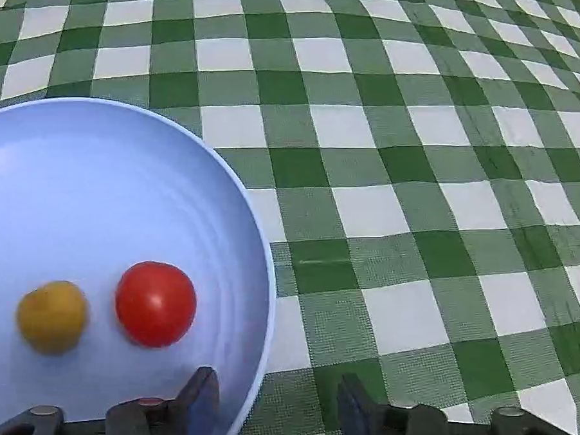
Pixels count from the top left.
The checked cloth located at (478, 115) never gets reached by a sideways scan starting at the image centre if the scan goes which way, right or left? left
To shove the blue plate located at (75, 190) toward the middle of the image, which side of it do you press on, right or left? left
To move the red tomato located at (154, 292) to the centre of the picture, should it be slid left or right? right
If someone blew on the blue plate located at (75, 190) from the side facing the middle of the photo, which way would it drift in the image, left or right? left
